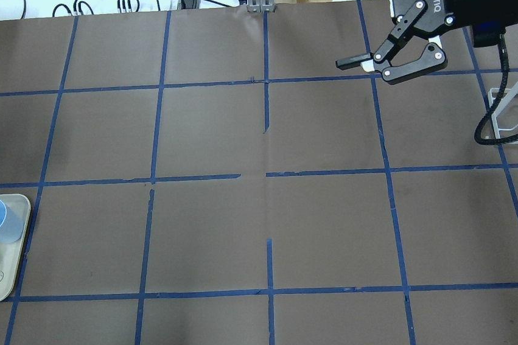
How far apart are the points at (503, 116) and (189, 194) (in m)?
0.687
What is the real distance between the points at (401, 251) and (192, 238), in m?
0.401
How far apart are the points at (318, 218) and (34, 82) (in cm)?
75.2
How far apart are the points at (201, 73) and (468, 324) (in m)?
0.755
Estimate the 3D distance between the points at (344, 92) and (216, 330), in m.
0.571
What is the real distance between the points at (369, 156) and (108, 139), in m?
0.569
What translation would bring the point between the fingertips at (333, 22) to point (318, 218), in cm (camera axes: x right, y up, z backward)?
3.8, -24.1, -38.7
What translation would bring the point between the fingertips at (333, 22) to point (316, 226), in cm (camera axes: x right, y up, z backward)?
3.4, -25.5, -38.4
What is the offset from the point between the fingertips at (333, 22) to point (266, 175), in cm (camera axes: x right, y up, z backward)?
-6.2, -15.5, -43.3
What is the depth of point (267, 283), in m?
0.792
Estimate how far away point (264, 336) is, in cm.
75.2
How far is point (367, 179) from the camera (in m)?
0.866
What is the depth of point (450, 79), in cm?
95.2
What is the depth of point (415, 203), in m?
0.840
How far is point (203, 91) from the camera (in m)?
0.984
